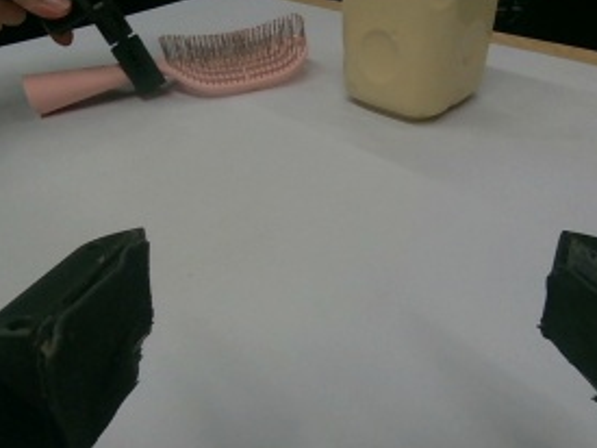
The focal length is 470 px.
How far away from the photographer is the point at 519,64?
15.49 inches

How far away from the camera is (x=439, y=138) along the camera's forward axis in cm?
30.4

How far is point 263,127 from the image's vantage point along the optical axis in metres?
0.329

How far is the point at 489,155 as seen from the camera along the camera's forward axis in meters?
0.284

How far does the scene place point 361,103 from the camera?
35.1 centimetres

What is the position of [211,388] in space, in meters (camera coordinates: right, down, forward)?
(-0.032, 0.060, 0.171)

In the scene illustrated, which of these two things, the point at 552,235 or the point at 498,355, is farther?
the point at 552,235

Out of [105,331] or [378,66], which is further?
[378,66]

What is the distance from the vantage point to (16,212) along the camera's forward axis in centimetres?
26.6

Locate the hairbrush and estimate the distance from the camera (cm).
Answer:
(209, 59), 38.9 cm

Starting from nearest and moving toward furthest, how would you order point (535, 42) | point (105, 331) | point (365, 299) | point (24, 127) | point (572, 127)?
point (105, 331), point (365, 299), point (572, 127), point (24, 127), point (535, 42)

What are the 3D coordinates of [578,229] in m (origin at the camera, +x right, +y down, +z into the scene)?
(0.135, 0.003, 0.227)

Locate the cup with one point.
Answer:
(422,33)

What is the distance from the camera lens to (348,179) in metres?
0.273

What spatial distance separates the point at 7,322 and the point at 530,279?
199mm

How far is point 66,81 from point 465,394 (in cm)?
34.5

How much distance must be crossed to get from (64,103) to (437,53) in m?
0.274

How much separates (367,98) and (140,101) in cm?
18.1

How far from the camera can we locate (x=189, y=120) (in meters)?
0.343
